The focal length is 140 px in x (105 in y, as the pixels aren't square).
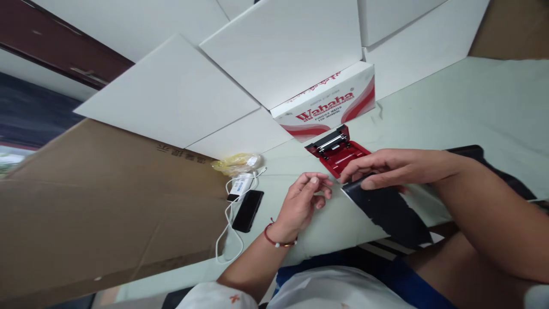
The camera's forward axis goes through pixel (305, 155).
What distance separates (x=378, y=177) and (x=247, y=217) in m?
0.48

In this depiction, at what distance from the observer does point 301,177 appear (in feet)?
0.87

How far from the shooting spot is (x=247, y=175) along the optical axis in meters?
0.56

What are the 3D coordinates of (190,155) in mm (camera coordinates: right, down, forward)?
(-435, 2, 512)

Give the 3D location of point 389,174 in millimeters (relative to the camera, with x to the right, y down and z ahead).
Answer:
(103, 33, 166)

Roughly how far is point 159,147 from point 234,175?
25.6cm

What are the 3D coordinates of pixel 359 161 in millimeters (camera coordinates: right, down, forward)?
(76, 12, 193)

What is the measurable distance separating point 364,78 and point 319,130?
236mm

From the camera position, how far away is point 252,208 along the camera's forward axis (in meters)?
0.48

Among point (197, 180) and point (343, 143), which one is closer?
point (343, 143)

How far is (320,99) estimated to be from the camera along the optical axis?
40.4 cm

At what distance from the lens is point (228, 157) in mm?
582

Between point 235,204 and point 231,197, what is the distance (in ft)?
0.14

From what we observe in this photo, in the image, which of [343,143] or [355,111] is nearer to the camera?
[343,143]

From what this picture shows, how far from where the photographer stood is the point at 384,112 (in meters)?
0.47

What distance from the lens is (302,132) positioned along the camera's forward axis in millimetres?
498

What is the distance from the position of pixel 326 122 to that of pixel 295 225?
414 millimetres

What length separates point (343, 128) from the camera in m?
0.33

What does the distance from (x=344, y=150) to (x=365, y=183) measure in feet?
0.80

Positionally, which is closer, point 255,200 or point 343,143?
point 343,143

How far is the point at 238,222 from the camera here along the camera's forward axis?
469 mm
